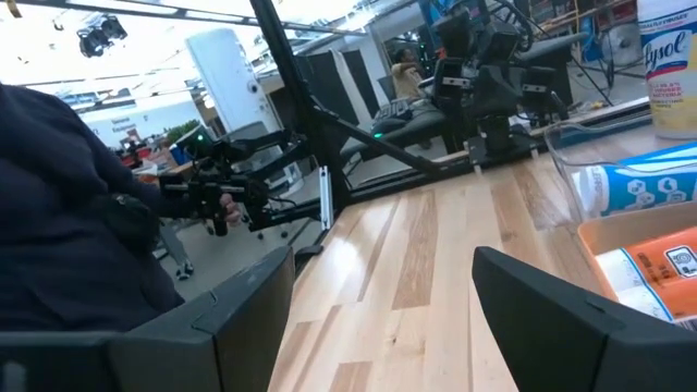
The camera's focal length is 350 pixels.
### Which ways, and how much each, should the gripper shift so its fingertips land on the orange sealant tube at [649, 268] (centimeters)?
20.9 centimetres to the right; 8.5 centimetres down; 12.3 centimetres forward

